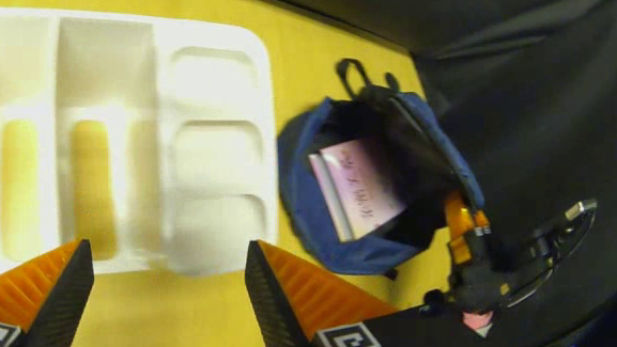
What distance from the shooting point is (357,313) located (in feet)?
0.351

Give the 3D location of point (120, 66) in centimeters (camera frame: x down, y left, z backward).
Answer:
(-11.9, 18.3, -28.4)

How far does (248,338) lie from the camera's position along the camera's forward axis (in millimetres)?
450

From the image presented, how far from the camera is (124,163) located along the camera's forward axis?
0.380 meters

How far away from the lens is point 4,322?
0.202 ft

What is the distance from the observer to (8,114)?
0.902ft

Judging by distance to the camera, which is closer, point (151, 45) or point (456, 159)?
point (151, 45)

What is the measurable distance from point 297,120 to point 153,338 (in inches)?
16.00

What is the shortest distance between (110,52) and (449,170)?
430 millimetres

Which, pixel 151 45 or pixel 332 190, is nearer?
pixel 151 45

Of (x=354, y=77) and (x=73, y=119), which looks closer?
(x=73, y=119)

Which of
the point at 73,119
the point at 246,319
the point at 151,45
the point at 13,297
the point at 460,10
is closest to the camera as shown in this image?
the point at 13,297

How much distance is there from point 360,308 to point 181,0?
0.572 m

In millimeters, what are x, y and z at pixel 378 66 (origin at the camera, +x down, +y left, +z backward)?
(-266, -176, -759)

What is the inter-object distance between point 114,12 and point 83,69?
219 mm

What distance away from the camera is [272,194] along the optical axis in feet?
1.022

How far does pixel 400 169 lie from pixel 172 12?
0.489 metres

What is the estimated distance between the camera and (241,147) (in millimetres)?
297

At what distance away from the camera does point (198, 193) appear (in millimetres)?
269

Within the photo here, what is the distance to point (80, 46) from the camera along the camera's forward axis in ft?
0.750

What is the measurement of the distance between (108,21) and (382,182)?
1.605 feet

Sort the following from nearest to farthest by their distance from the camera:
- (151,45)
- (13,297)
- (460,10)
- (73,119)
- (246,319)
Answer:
(13,297) < (151,45) < (73,119) < (246,319) < (460,10)

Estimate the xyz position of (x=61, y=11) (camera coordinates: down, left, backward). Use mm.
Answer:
(-141, 182, -182)
